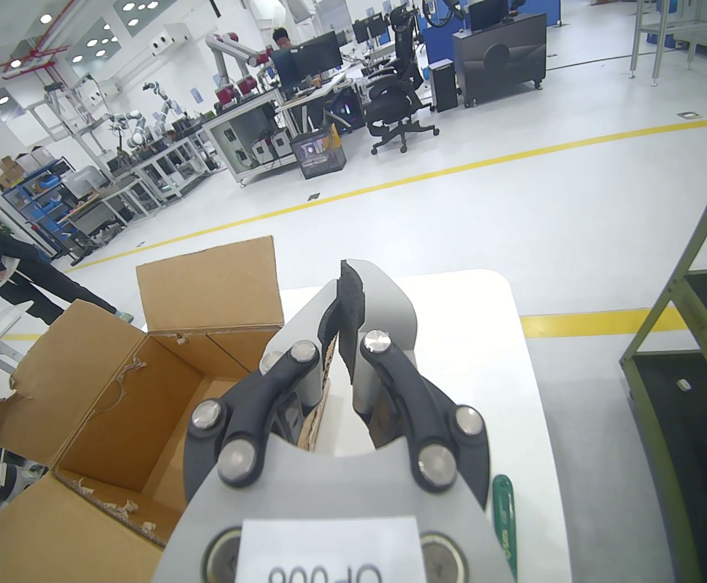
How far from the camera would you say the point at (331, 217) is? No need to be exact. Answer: approx. 87 inches
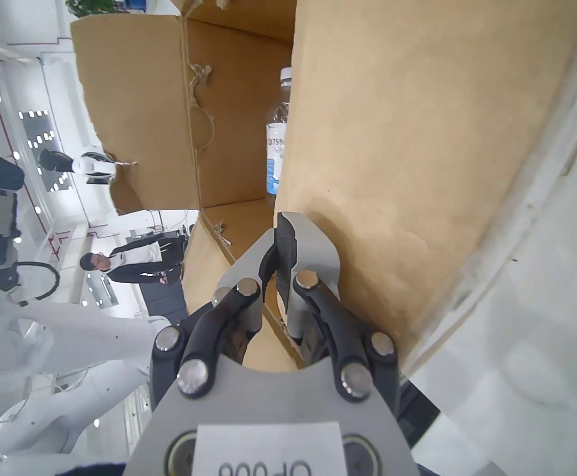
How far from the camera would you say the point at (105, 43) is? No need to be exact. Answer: approx. 9 inches
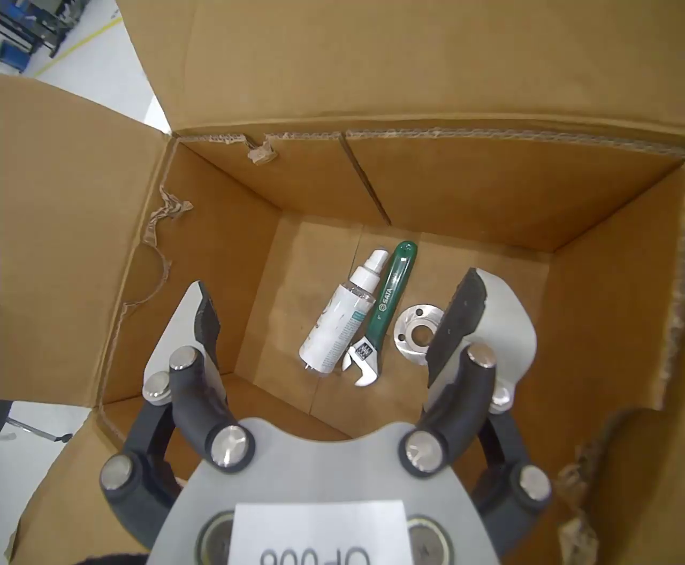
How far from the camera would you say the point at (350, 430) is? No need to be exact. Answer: approx. 10 inches
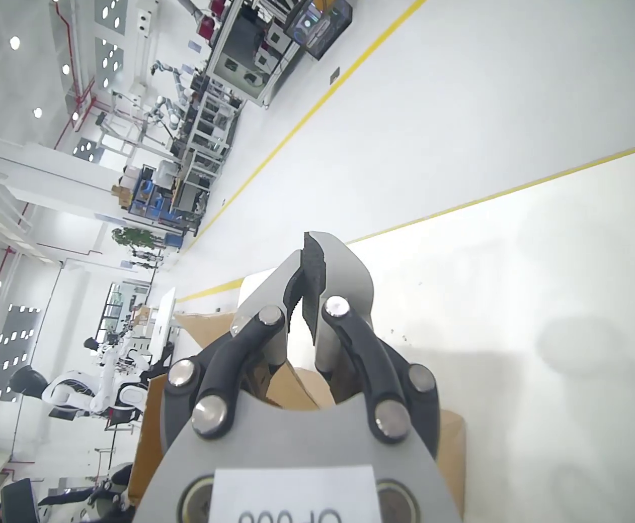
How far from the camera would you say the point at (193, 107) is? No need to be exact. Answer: approx. 174 inches
